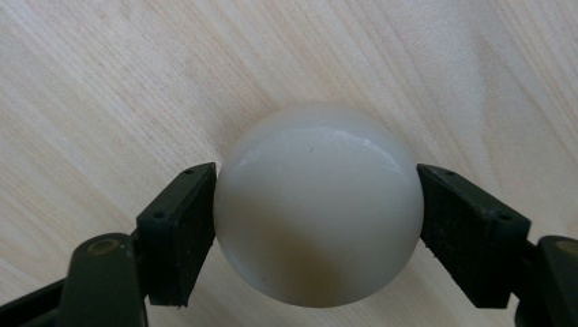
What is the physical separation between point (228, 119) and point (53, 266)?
111mm

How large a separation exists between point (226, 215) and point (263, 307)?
82 millimetres

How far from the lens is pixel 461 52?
105mm

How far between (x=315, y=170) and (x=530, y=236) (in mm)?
115

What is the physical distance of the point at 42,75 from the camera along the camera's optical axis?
112 millimetres

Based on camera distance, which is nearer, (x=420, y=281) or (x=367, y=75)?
(x=367, y=75)

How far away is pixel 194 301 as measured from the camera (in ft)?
0.464

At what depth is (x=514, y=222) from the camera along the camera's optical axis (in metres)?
0.064

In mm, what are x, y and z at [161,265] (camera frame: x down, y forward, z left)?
(23, 67, 29)

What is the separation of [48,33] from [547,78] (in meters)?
0.182

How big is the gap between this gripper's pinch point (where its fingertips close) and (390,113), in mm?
39

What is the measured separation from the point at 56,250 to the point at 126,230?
1.42 inches

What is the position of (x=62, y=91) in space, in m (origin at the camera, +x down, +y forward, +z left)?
(-0.027, 0.113, 0.087)

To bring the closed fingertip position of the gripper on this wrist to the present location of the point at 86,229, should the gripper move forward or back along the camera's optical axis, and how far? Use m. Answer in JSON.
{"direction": "forward", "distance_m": 0.019}

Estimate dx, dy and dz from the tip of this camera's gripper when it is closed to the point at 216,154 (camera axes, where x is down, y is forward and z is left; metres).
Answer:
(-0.010, 0.007, 0.038)

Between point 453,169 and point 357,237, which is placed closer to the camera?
point 357,237

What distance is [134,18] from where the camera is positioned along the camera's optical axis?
105 millimetres

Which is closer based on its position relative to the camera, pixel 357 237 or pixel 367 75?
pixel 357 237

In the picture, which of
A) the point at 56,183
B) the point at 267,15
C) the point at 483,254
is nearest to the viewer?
the point at 483,254

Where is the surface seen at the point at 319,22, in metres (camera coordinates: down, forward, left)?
(-0.049, 0.104, -0.011)

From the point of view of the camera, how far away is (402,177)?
0.251ft

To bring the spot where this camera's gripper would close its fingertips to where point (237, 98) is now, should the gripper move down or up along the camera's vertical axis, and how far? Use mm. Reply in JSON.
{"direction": "up", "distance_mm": 31}

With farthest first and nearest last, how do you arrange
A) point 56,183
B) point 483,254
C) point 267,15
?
point 56,183 > point 267,15 > point 483,254

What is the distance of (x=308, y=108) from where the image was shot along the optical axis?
0.082 m

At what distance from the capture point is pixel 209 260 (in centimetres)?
13.4

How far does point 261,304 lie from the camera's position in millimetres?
141

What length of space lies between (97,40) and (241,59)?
5.3cm
